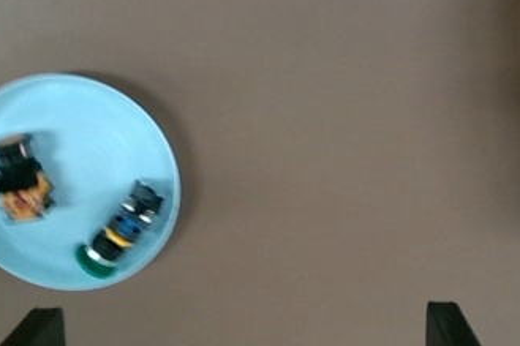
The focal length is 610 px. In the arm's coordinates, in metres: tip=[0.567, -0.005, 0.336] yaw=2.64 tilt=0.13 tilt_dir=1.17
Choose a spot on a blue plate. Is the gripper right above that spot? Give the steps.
Blue plate: pixel (98, 142)
Where the gripper would land: (269, 74)
Offset right in the picture ~ -0.143 m
Offset up in the picture ~ -0.053 m
Picture right, in the arm's axes = (cos(yaw), sin(yaw)) = (cos(2.64), sin(2.64)) = (-0.877, 0.481)
Picture up, in the arm's axes = (-sin(yaw), cos(yaw)) = (-0.481, -0.877)
Move = offset right * picture right + offset up * picture up = -0.143 * (-0.877, 0.481) + (-0.053) * (-0.481, -0.877) = (0.151, -0.022) m
Target = tip + move = (0.567, -0.005) + (0.151, -0.022) = (0.718, -0.027) m
Length of the move = sqrt(0.151**2 + (-0.022)**2) = 0.153 m
Lined up (within 0.02 m)? 0.153 >= 0.02, so no
